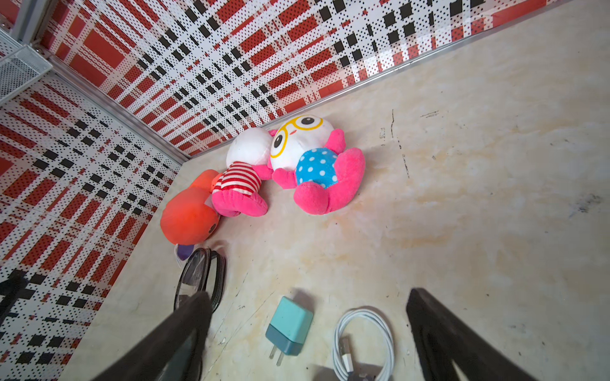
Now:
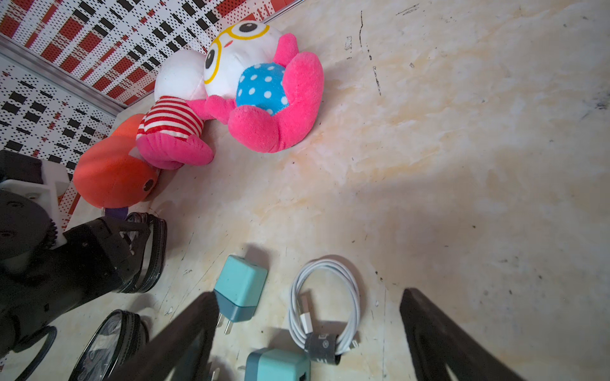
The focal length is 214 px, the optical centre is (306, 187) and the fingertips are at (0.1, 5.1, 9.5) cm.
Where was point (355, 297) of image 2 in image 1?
[390, 344]
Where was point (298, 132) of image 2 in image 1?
[343, 201]
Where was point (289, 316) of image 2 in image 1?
[333, 355]
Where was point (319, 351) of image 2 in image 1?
out of view
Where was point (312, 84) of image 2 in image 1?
[357, 170]
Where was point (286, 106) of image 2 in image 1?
[336, 182]
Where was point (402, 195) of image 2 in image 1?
[428, 261]
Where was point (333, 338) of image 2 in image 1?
[371, 377]
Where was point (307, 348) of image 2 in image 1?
out of view
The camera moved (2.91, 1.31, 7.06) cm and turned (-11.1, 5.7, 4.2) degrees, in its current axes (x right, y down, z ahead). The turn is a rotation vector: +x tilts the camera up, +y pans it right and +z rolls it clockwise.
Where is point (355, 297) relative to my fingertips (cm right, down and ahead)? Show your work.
Match in image 1: (390, 344)
Lens distortion: small, but non-square pixels can throw off triangulation
Depth by eye ≈ 16.7 cm
Right of the camera ≈ 3.8 cm
Down from the camera ≈ 8.0 cm
From the fingertips = (right, down, depth) − fingertips = (3.8, 8.0, 16.7) − (0.1, 5.1, 9.5) = (3.7, 2.9, 7.2) cm
If I closed now, would that point be between the fingertips? no
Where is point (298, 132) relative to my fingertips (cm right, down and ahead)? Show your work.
Match in image 1: (343, 201)
Lens distortion: small, but non-square pixels can throw off triangulation
Depth by eye ≈ 23.3 cm
Right of the camera ≈ -0.9 cm
Down from the camera ≈ -5.6 cm
From the fingertips = (right, down, depth) − fingertips = (-0.9, -5.6, 23.3) − (0.1, 5.1, 9.5) = (-1.0, -10.7, 13.8) cm
If I closed now, would that point be between the fingertips? no
